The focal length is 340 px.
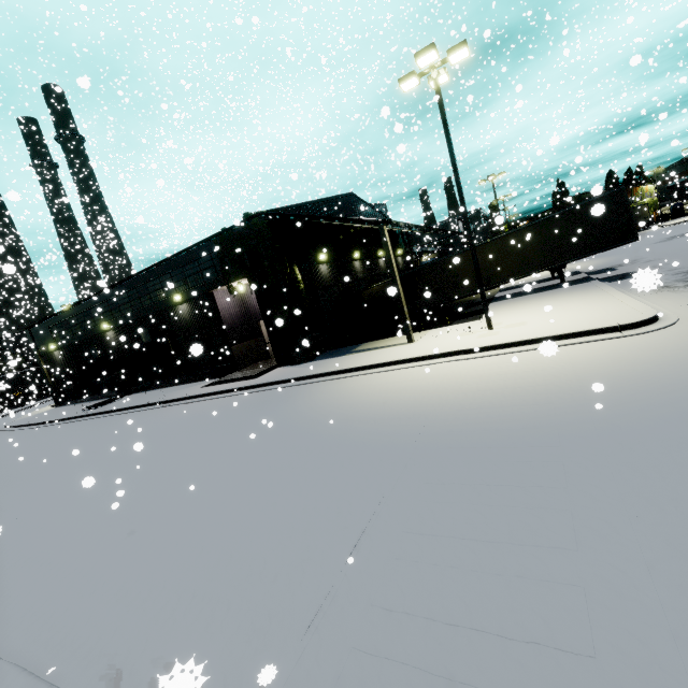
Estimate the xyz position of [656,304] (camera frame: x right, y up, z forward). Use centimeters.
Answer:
(1045, 131, 1152)

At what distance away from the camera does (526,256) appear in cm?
1953

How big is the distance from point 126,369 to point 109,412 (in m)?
6.11

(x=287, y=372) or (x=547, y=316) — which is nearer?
(x=547, y=316)

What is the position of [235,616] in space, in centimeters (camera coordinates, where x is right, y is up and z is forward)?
(-120, -302, 381)

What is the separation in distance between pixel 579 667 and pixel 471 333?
39.5 feet

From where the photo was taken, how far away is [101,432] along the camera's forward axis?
53.3ft

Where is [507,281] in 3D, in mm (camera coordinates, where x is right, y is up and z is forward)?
(9643, 3699, 20234)

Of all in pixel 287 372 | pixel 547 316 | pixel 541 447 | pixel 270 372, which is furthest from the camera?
pixel 270 372

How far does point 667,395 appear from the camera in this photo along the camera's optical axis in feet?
19.2

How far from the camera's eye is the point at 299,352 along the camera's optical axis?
18.1 meters

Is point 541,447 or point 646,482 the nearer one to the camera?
point 646,482

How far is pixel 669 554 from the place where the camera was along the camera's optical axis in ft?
10.4

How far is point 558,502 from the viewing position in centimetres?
416

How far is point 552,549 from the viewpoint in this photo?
3539 millimetres

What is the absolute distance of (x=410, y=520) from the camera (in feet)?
14.9

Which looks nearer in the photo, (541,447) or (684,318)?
(541,447)

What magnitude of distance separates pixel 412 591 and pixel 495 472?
7.44 ft

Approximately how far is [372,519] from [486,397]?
14.4 ft

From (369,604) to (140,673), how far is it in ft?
7.83

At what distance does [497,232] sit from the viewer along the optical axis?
255ft

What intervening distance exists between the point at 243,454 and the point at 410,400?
14.5 feet

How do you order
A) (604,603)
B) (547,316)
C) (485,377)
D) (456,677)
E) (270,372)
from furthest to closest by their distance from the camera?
(270,372)
(547,316)
(485,377)
(604,603)
(456,677)
